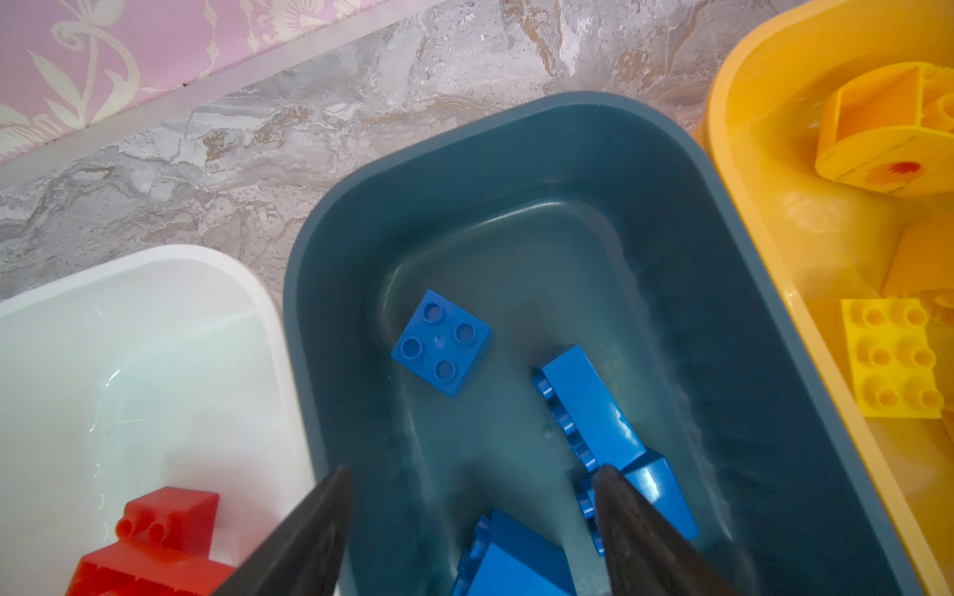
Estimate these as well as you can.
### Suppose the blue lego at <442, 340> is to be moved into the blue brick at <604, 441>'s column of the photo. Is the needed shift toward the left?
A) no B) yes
A

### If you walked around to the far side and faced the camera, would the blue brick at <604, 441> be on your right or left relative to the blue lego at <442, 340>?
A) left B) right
A

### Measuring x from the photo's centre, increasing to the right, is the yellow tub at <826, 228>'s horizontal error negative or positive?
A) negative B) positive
B

